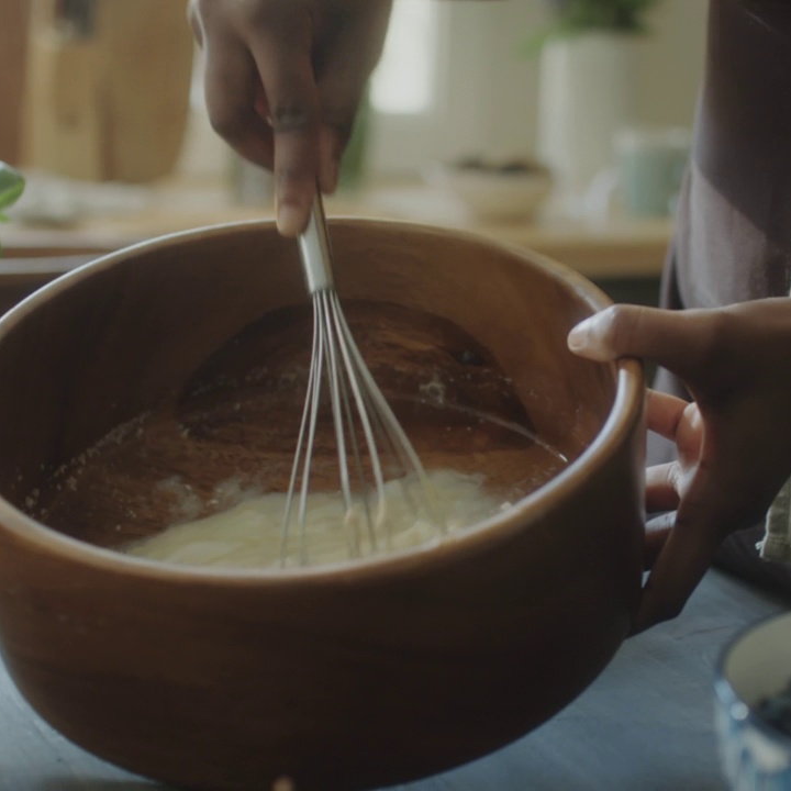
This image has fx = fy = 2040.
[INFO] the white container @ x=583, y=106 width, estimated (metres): 0.09
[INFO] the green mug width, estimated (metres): 0.08
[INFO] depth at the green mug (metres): 1.83
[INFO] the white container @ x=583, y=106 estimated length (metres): 0.17
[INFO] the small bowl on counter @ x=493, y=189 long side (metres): 0.11
